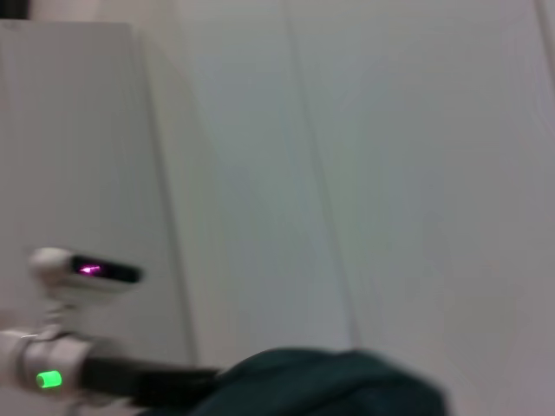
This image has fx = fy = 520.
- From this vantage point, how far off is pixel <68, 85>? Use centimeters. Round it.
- 147 cm
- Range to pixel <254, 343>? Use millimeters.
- 1139 mm
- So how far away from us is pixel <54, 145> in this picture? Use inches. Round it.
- 57 in
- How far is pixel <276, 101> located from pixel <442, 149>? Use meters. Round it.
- 0.36 m
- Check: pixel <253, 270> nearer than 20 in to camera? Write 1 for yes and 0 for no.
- 0
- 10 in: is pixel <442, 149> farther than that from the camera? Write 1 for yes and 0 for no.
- 1
